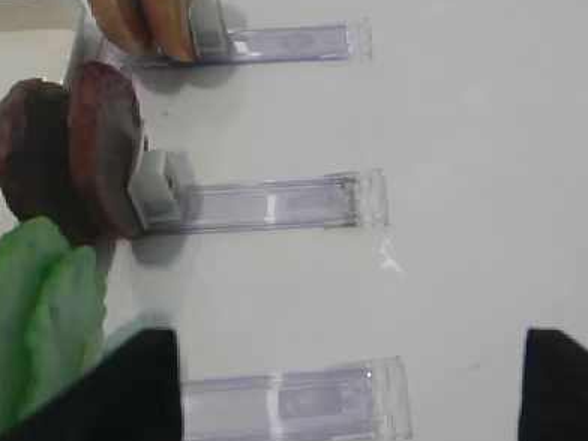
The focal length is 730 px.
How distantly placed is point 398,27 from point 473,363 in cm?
27.4

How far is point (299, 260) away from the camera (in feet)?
1.337

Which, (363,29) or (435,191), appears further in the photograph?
(363,29)

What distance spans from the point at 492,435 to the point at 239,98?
0.902ft

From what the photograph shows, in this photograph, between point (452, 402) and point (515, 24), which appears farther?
point (515, 24)

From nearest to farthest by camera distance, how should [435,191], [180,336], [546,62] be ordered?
[180,336] → [435,191] → [546,62]

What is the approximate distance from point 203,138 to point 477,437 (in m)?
0.252

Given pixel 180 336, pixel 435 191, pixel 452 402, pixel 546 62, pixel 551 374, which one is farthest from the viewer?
pixel 546 62

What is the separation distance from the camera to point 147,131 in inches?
19.02

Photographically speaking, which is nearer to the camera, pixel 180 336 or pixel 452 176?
pixel 180 336

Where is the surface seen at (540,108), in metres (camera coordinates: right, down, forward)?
(0.160, -0.073, 0.466)

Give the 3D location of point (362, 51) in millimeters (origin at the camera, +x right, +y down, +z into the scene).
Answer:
(48, -120, 517)

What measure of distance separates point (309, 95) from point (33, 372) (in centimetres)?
28.2

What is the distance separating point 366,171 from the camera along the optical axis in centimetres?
44.5

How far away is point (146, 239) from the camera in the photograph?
0.427 meters

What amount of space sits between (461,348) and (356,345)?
5.3 centimetres

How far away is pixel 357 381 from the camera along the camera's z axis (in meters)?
0.358

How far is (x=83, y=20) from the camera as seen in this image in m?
0.535

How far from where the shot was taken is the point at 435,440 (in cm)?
33.5

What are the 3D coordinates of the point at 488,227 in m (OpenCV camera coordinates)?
(0.111, 0.004, 0.410)

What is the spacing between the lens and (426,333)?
371 millimetres

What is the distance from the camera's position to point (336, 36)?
20.85 inches

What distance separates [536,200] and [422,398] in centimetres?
14.4
